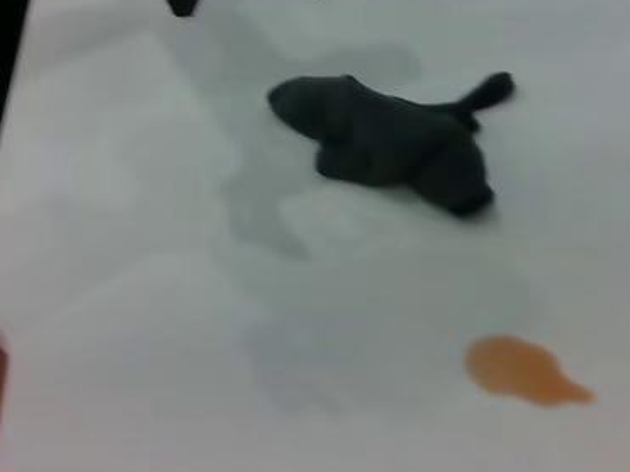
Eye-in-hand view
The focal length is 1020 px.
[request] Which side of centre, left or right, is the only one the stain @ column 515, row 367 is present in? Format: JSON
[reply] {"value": "right"}
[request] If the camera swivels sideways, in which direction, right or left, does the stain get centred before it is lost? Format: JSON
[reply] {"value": "right"}
